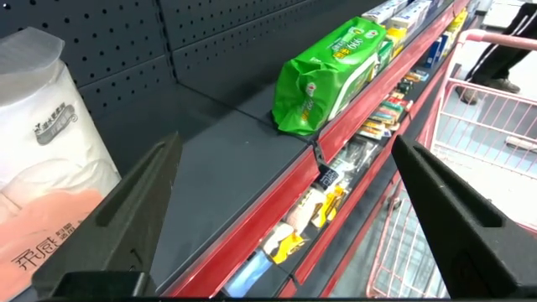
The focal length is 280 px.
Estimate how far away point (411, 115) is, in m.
1.13
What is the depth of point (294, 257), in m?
0.69
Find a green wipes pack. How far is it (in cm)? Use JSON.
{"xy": [323, 76], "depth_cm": 31.0}
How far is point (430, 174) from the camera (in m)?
0.10
